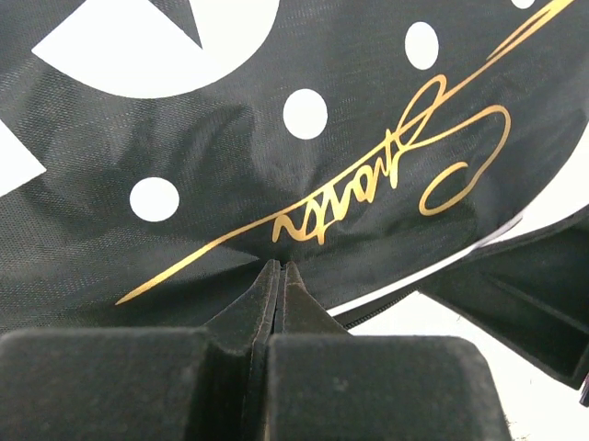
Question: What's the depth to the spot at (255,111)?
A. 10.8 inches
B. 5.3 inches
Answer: B

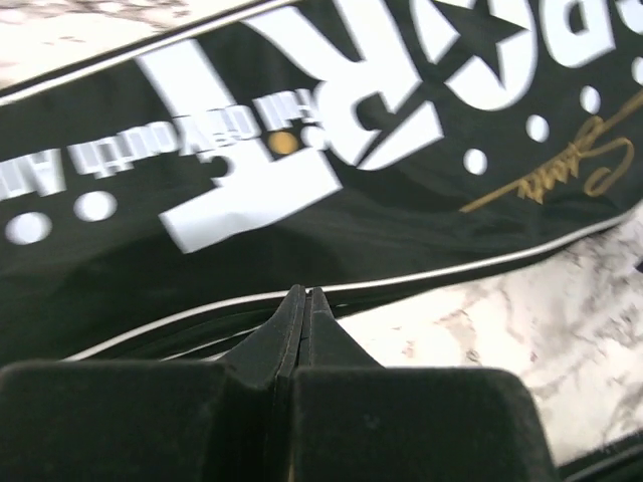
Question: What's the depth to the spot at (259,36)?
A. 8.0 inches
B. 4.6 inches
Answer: A

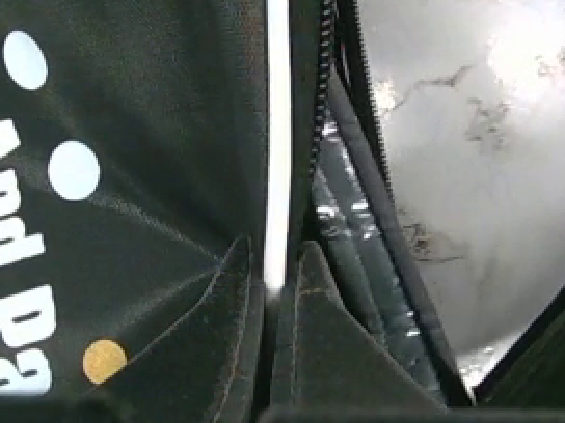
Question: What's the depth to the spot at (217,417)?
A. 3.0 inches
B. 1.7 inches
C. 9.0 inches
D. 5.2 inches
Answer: A

